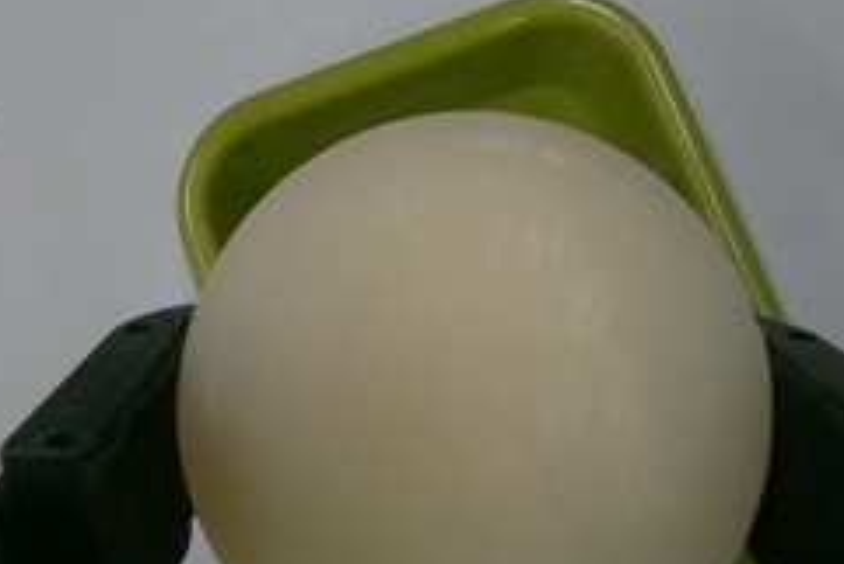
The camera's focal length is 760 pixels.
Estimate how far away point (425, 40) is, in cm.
13.6
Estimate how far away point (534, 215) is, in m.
0.069
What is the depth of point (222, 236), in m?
0.139
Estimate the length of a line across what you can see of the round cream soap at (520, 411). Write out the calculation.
Actual size ≈ 5.9 cm
Endpoints: (180, 411), (768, 411)
Size in the image = 768 - 180 = 588 px
